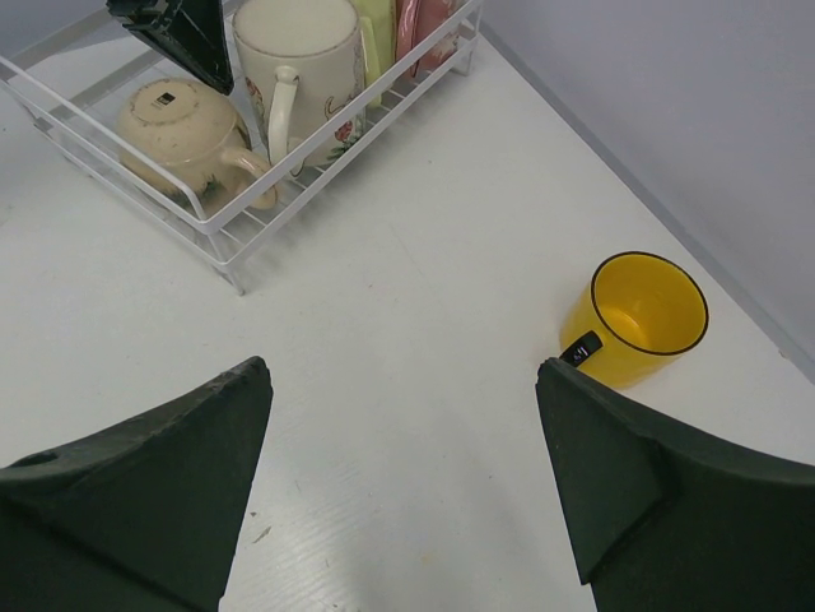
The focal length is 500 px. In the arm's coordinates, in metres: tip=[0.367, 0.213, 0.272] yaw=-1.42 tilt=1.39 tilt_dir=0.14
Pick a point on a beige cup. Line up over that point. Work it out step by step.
Beige cup: pixel (180, 121)
Where the gripper would land: (389, 498)
Error right in the picture ≈ -0.166 m
Error up in the picture ≈ 0.244 m
Picture right, in the arm's axes = (cos(yaw), sin(yaw)) = (cos(-1.42), sin(-1.42)) = (0.150, -0.989)
Picture up, in the arm's axes = (-sin(yaw), cos(yaw)) = (0.989, 0.150)
Move = error right · picture right + error up · picture up = -0.166 · (0.150, -0.989) + 0.244 · (0.989, 0.150) = (0.216, 0.201) m
New position = tip + move = (0.367, 0.213) + (0.216, 0.201) = (0.583, 0.414) m
Distance to move = √(0.216² + 0.201²) = 0.295 m
Lined up already (within 0.02 m)? 0.295 ≥ 0.02, so no
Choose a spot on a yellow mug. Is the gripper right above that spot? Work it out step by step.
Yellow mug: pixel (641, 313)
Where the gripper would land: (389, 498)
Error right in the picture ≈ 0.213 m
Error up in the picture ≈ 0.150 m
Picture right, in the arm's axes = (cos(yaw), sin(yaw)) = (cos(-1.42), sin(-1.42)) = (0.150, -0.989)
Picture up, in the arm's axes = (-sin(yaw), cos(yaw)) = (0.989, 0.150)
Move = error right · picture right + error up · picture up = 0.213 · (0.150, -0.989) + 0.150 · (0.989, 0.150) = (0.180, -0.188) m
New position = tip + move = (0.367, 0.213) + (0.180, -0.188) = (0.547, 0.025) m
Distance to move = √(0.180² + (-0.188)²) = 0.260 m
Lined up (within 0.02 m)? 0.260 ≥ 0.02, so no
